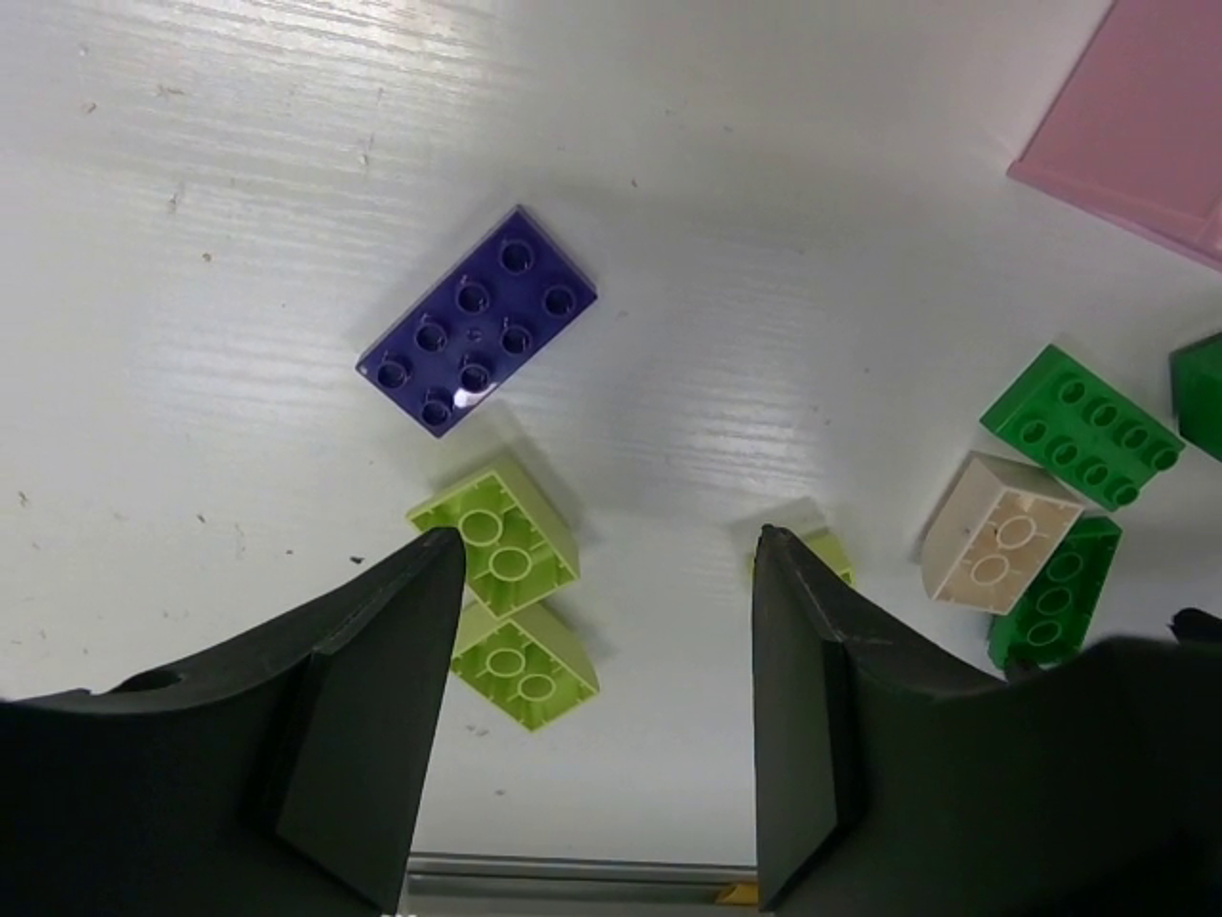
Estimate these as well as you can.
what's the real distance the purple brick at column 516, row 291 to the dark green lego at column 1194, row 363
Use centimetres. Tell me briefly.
The distance is about 21 centimetres.
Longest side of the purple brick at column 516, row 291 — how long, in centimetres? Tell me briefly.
Approximately 6 centimetres.
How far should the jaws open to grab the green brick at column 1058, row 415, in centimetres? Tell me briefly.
3 centimetres or so.
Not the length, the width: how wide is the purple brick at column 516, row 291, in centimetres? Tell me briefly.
Maybe 3 centimetres.
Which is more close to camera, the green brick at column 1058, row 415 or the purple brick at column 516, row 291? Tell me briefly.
Looks like the purple brick.
